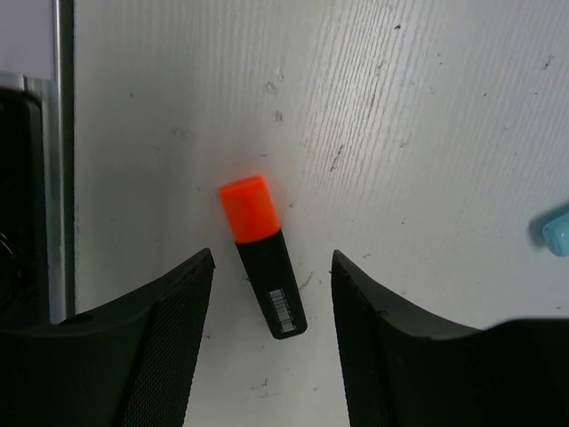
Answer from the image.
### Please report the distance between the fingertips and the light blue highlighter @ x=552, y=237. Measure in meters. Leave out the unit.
0.179

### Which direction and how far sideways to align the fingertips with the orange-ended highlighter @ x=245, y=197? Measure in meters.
0.015 left

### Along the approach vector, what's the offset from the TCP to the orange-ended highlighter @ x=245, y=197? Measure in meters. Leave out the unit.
0.045

